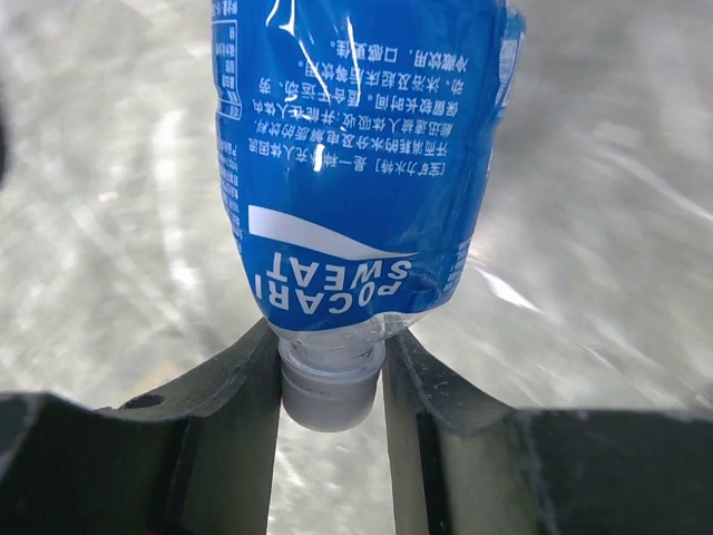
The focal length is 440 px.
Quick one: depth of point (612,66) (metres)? around 0.181m
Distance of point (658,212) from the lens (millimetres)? around 198mm
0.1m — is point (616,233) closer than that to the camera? no
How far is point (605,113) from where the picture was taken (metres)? around 0.188m
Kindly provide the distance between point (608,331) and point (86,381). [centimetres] around 33.3cm
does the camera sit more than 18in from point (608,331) no
